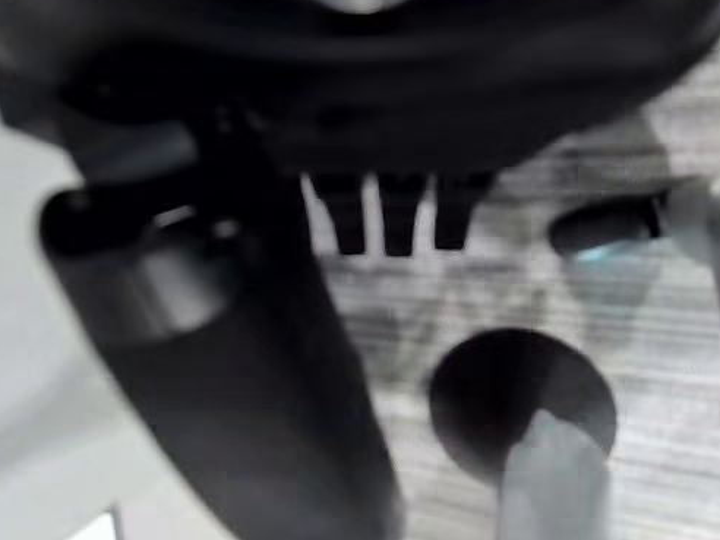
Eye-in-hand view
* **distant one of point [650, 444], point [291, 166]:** Point [650, 444].
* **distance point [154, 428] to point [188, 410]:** 0.7 centimeters.
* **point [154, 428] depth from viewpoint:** 6.4 centimeters.
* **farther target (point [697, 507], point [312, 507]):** Point [697, 507].
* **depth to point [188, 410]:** 6.2 centimeters.
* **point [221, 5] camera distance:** 9.4 centimeters.
